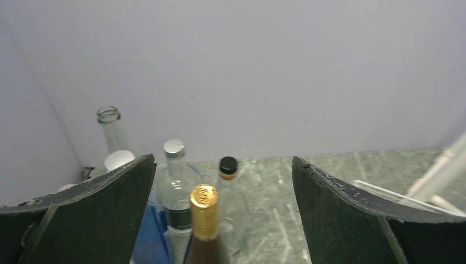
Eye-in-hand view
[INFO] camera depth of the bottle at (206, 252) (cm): 27.9
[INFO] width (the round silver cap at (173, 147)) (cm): 3.2
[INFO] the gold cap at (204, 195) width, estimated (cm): 2.6
